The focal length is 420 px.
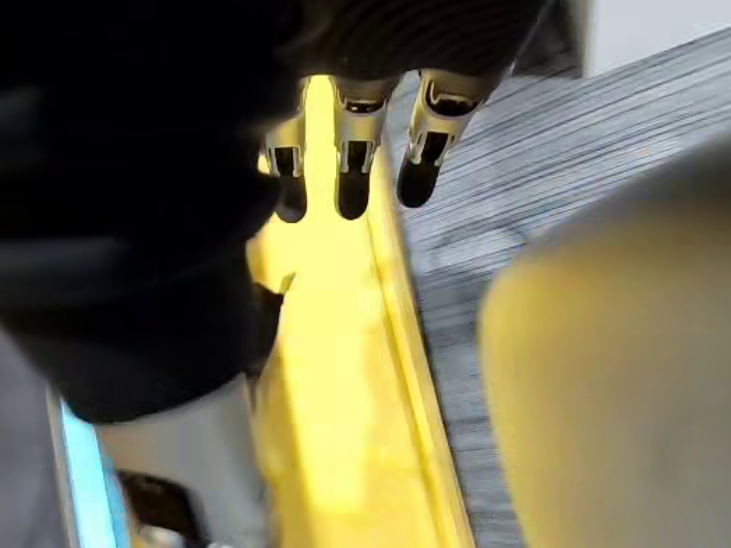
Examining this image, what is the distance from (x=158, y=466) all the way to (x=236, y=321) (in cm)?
2.8

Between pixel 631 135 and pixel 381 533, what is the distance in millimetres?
501

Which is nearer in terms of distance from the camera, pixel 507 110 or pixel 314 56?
pixel 314 56

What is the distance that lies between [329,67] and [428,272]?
0.528m

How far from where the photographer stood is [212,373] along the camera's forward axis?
0.209ft

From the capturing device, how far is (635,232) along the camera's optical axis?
164mm

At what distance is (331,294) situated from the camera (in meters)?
0.428

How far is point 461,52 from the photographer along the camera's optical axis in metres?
0.078

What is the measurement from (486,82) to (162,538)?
4.59 inches

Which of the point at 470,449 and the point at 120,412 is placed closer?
the point at 120,412

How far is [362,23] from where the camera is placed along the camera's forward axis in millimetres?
67

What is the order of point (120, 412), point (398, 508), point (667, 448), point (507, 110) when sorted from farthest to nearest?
point (507, 110)
point (398, 508)
point (667, 448)
point (120, 412)

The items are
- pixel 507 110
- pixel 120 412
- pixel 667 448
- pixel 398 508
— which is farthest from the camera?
pixel 507 110

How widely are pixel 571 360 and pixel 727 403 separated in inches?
1.85

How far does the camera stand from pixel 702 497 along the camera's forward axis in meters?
0.136

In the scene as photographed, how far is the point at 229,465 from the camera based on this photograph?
72mm

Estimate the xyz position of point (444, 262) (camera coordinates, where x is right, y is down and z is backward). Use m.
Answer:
(0.105, -0.015, -0.586)

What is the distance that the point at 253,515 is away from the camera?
0.081 m

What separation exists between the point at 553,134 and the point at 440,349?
0.302 m

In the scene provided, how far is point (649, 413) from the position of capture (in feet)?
0.500

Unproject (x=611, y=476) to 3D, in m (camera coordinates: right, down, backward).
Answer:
(0.088, 0.073, -0.157)

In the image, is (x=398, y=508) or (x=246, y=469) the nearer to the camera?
(x=246, y=469)

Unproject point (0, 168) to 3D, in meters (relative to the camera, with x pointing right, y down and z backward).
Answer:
(-0.038, -0.011, -0.040)
